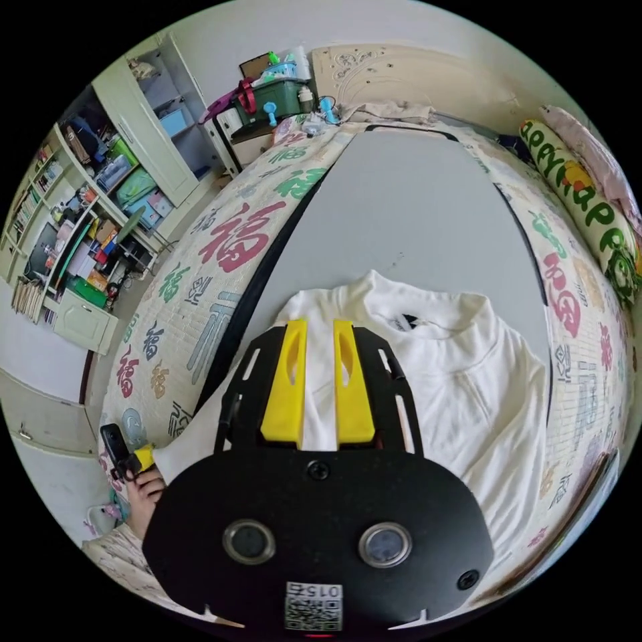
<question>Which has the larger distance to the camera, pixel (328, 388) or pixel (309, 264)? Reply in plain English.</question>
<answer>For pixel (328, 388) versus pixel (309, 264), the deeper object is pixel (309, 264).</answer>
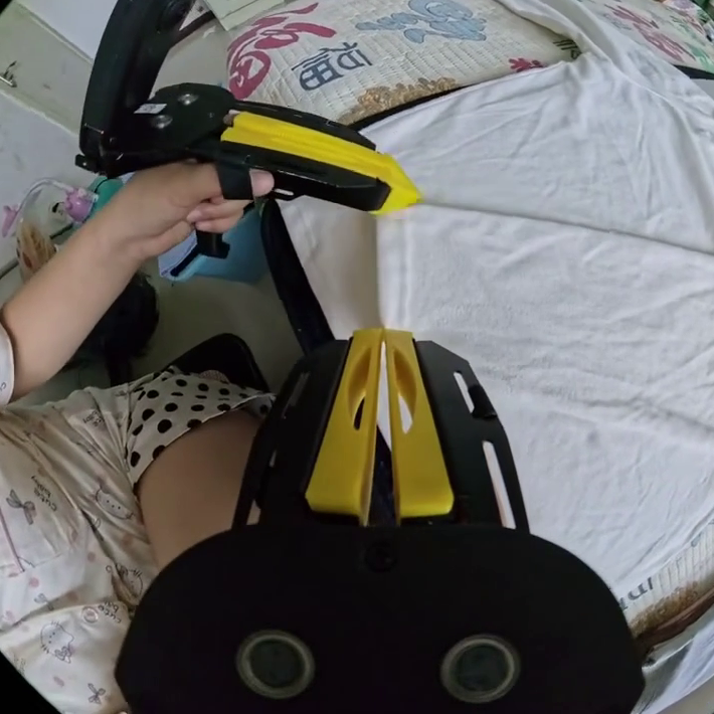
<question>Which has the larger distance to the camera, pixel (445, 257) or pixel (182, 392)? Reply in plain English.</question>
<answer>For pixel (445, 257) versus pixel (182, 392), the deeper object is pixel (182, 392).</answer>
